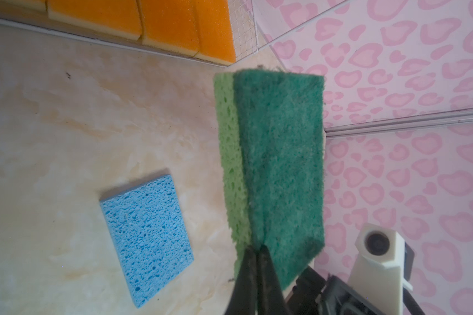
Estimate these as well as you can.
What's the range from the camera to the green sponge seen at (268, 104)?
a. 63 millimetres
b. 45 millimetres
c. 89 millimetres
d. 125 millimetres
c. 89 millimetres
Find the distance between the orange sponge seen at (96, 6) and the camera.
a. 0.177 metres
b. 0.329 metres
a. 0.177 metres
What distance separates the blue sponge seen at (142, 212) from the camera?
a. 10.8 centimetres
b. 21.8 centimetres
b. 21.8 centimetres
